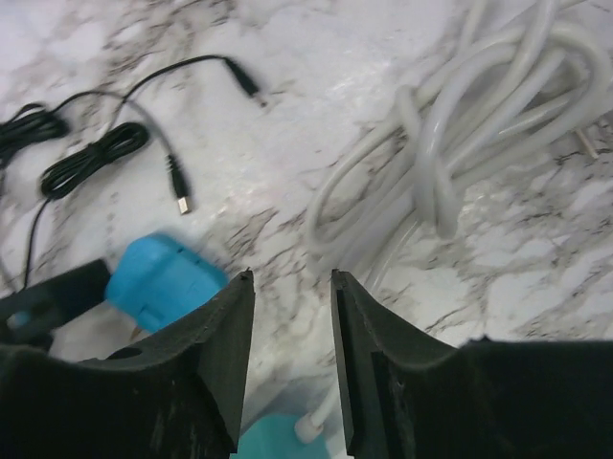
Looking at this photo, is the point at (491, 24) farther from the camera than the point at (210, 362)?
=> yes
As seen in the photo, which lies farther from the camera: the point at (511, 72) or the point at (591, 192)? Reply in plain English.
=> Of the point at (511, 72) and the point at (591, 192), the camera is farther from the point at (591, 192).
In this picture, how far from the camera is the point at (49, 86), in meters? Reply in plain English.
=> From the look of it, the point at (49, 86) is 0.219 meters from the camera.
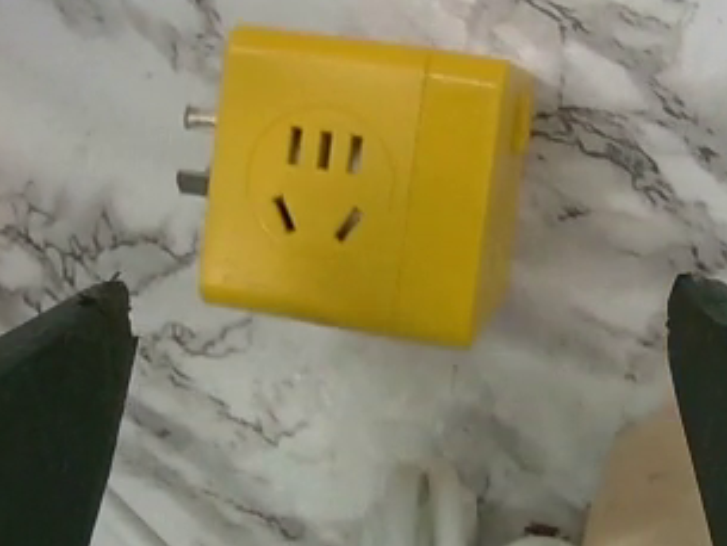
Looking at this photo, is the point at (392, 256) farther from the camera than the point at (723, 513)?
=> yes
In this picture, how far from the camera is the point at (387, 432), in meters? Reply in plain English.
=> From the look of it, the point at (387, 432) is 0.257 meters from the camera.
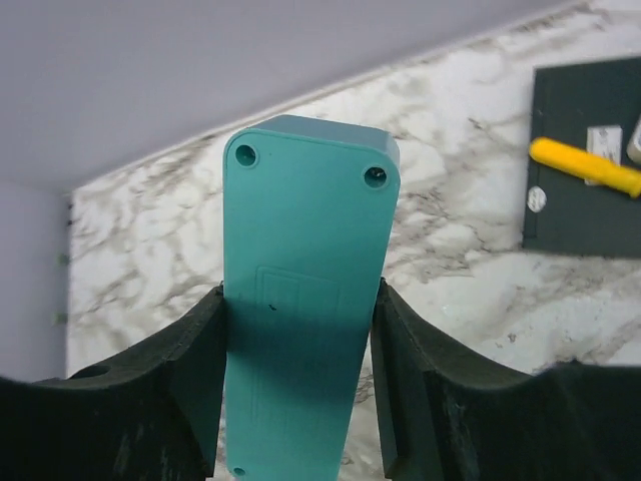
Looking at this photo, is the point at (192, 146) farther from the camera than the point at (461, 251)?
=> yes
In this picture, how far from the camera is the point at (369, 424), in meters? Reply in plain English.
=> From the look of it, the point at (369, 424) is 0.386 meters from the camera.
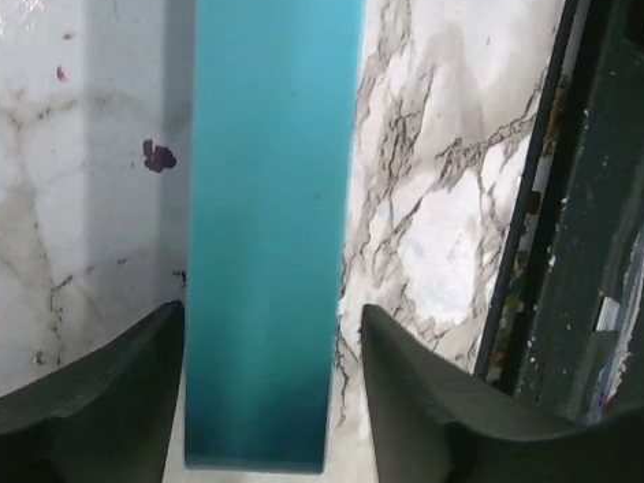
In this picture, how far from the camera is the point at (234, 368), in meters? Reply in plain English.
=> From the look of it, the point at (234, 368) is 0.121 meters from the camera.
